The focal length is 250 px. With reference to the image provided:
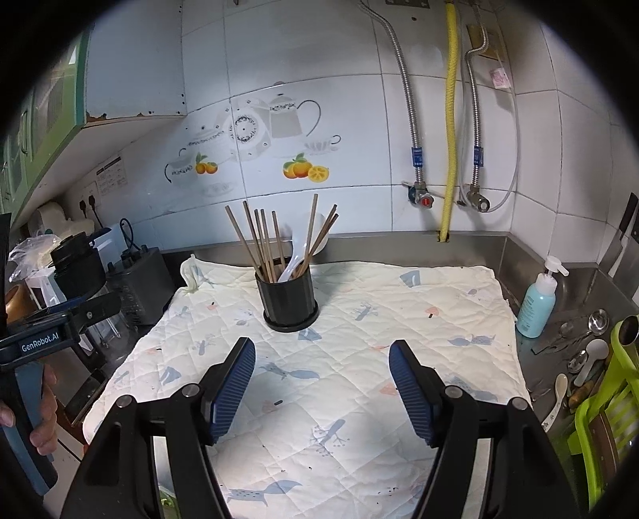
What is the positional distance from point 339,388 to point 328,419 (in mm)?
56

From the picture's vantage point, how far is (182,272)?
1.917 feet

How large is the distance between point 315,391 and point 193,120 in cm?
63.1

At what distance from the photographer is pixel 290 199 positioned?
533 millimetres

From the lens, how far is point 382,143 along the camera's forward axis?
44.4 cm

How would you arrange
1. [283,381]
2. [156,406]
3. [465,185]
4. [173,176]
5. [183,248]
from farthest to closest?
[183,248] > [173,176] > [465,185] > [283,381] > [156,406]

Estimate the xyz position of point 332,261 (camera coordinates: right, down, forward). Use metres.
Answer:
(0.028, -0.034, 0.571)

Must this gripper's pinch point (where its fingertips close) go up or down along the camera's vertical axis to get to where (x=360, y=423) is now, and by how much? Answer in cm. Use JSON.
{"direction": "down", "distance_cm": 16.1}

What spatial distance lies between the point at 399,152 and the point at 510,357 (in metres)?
0.452

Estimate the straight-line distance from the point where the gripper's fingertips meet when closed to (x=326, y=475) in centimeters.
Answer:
22.4

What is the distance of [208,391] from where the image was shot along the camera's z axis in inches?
2.95

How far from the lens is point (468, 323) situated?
0.400 meters

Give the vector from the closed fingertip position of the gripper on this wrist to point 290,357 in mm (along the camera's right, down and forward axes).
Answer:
(-53, 104, 276)

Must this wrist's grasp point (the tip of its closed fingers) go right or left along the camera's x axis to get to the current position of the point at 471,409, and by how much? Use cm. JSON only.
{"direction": "right", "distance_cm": 5.0}

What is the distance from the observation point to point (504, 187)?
1.424 feet

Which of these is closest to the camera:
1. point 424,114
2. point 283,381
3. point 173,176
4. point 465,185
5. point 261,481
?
point 261,481

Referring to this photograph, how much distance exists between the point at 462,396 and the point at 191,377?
438 mm

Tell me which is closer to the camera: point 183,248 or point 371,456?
point 371,456

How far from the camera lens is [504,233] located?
0.482 meters

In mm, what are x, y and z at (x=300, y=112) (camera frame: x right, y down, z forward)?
(-41, -341, 428)

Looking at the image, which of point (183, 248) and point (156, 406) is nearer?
point (156, 406)

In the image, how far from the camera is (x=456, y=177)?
0.442m

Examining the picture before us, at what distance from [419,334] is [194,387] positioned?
40.8 centimetres

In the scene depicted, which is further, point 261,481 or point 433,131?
point 433,131

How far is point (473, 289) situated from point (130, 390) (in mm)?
748

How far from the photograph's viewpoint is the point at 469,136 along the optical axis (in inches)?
15.47

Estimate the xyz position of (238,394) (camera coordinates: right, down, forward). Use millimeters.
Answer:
(-35, 50, 90)
